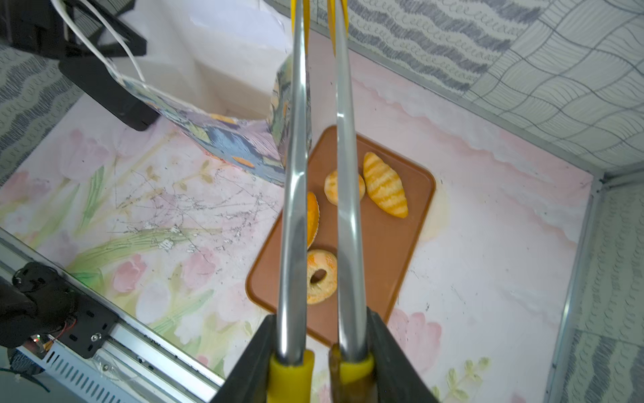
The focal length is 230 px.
If we drive the gripper forward 13 cm, do the fingertips stop short of the point where they'd be even with the brown tray at [390, 234]?
yes
Please indicate whether the brown tray at [390, 234] is to the right or left of the gripper jaws in the image.
right
The striped croissant loaf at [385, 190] left or right of gripper?
right
In the direction the gripper is pointing, would moving 19 cm take the fingertips beyond the striped croissant loaf?
no
